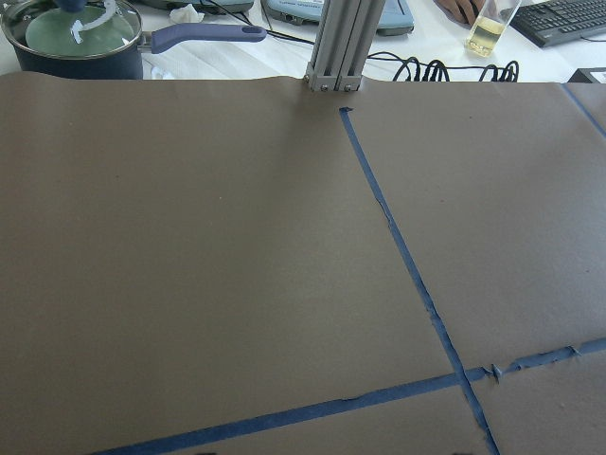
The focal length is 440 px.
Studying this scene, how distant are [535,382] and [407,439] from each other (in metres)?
0.13

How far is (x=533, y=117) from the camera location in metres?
0.63

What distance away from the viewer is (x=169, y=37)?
1.979ft

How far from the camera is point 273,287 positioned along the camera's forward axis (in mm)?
388

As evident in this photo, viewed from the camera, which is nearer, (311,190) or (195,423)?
(195,423)

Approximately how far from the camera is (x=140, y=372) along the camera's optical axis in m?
0.33

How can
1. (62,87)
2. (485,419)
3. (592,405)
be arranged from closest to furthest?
(485,419) → (592,405) → (62,87)

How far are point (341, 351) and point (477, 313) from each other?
14.2 cm

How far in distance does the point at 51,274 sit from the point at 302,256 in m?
0.21

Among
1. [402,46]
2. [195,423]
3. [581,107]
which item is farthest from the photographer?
[402,46]

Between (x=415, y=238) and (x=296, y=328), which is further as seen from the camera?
(x=415, y=238)

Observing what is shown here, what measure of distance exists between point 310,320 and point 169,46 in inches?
17.76

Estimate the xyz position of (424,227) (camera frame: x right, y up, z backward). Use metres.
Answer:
(0.128, 0.003, -0.464)

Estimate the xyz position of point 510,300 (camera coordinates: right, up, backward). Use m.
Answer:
(0.202, -0.068, -0.428)

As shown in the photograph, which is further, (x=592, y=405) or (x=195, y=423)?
(x=592, y=405)

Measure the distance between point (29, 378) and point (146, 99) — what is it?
317mm

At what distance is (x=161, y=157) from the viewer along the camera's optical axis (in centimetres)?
45.2

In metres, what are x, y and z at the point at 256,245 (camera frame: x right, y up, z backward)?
(-0.044, -0.014, -0.411)

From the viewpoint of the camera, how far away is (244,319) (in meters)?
0.36

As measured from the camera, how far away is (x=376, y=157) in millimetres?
514

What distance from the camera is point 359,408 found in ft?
1.12

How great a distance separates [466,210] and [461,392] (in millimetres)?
207

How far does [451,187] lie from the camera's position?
508mm
